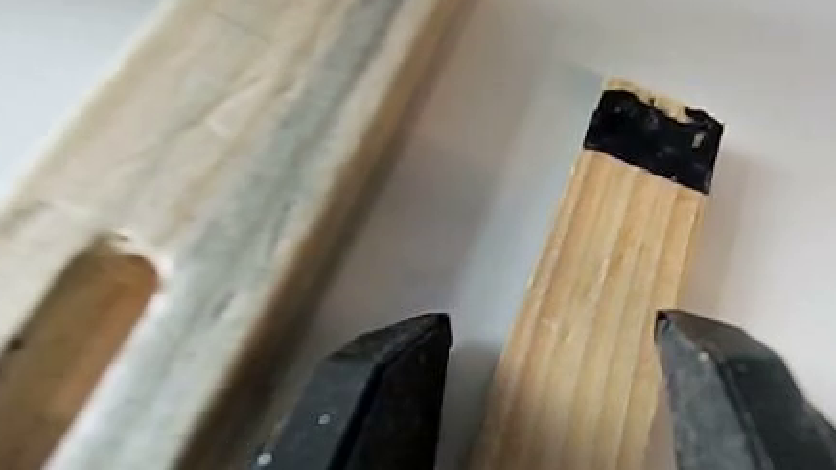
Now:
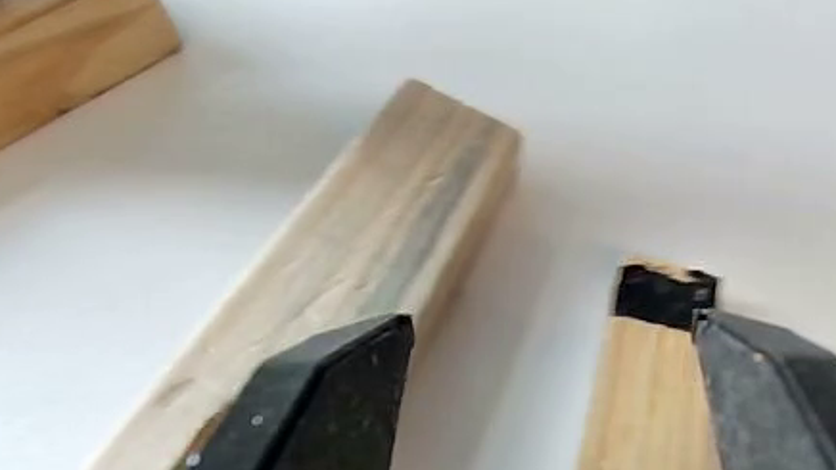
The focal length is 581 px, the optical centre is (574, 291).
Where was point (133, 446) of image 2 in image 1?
out of view
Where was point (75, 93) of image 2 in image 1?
out of view
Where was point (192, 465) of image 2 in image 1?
on the gripper
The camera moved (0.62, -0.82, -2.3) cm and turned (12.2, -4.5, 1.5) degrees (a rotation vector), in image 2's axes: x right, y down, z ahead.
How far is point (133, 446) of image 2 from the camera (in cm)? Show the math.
Match in image 1: out of view, so can't triangulate
Depth by eye ≈ 9.0 cm
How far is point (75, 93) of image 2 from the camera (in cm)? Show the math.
Match in image 1: out of view, so can't triangulate
Depth by eye ≈ 15.2 cm
